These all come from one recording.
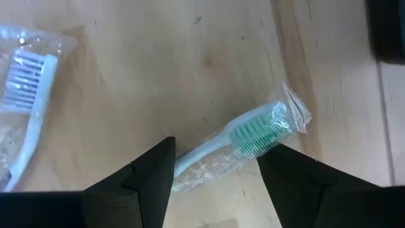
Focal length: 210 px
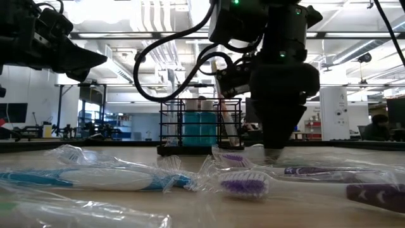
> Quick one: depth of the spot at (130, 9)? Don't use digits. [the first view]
Ninety-five millimetres.
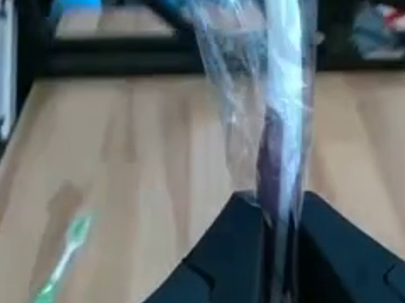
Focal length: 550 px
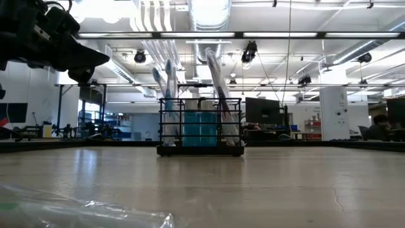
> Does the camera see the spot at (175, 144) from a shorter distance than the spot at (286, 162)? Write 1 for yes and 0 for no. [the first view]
0
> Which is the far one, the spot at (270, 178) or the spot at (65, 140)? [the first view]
The spot at (65, 140).
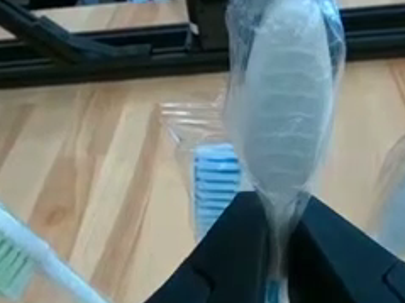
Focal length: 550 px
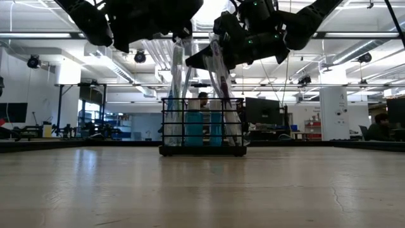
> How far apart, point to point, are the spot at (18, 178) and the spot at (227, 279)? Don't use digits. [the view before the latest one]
Three hundred ninety-eight millimetres.
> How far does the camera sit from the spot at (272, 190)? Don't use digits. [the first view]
Ninety millimetres.
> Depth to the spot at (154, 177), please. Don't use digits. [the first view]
Sixty-nine millimetres.
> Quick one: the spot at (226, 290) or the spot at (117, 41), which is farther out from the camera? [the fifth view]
The spot at (117, 41).
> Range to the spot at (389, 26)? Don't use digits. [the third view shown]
Six hundred seventy-nine millimetres.
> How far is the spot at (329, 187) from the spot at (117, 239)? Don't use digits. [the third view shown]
One hundred ninety-eight millimetres.
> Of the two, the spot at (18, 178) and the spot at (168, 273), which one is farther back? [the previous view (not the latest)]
The spot at (18, 178).
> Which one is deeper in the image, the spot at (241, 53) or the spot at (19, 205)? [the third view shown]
The spot at (19, 205).
